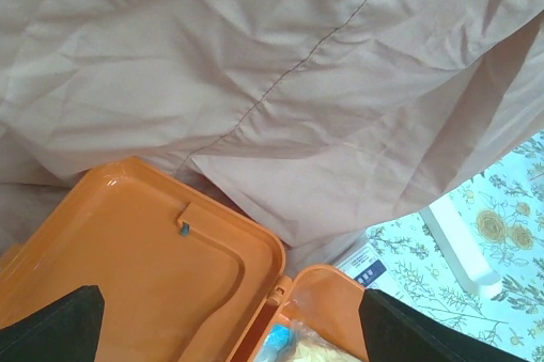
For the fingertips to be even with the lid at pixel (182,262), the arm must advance 4.6 in.
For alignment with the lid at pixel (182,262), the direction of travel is left.
